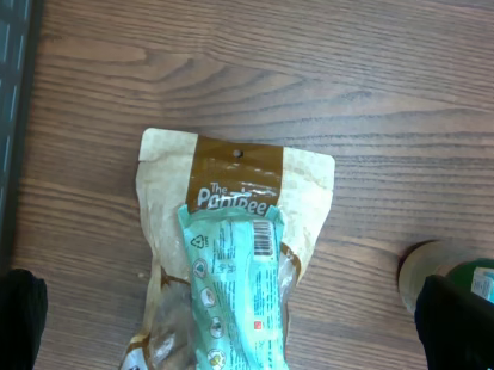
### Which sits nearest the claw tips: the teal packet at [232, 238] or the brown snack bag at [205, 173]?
The teal packet is nearer.

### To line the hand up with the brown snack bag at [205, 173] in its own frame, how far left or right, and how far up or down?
Move 1.5 cm left and 6.8 cm down.

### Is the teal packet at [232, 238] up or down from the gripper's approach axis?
Move down.

